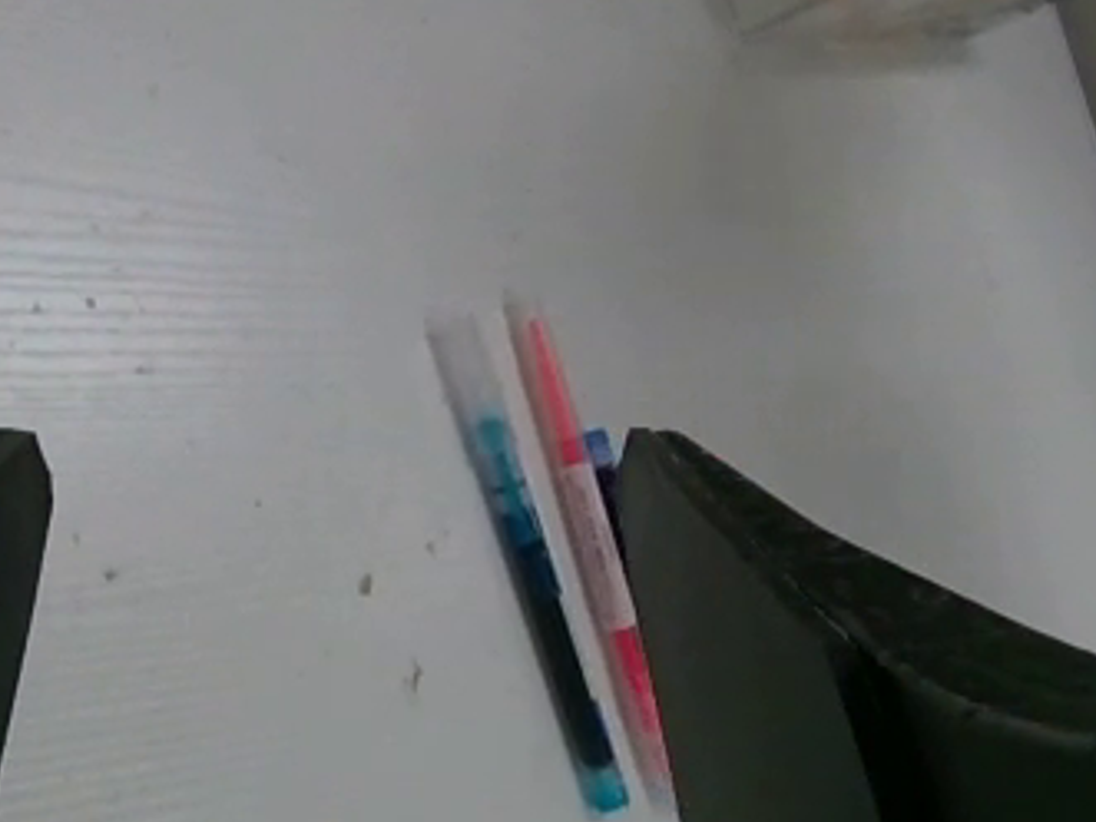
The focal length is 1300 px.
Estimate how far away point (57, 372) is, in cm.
28.8
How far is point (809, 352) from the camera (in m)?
0.479
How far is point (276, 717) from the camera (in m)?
0.298
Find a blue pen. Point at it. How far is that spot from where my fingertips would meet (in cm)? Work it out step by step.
Where the fingertips would meet: at (329, 455), depth ~ 14.9 cm
Blue pen: at (455, 343), depth ~ 36.7 cm
Forward = object depth - fingertip depth = 36.7 - 14.9 = 21.8 cm
Right of the fingertips ~ 2.7 cm
Down from the fingertips ~ -0.8 cm
Distance = sqrt(forward**2 + right**2 + down**2) = sqrt(21.8**2 + 2.7**2 + (-0.8)**2) = 22.0 cm
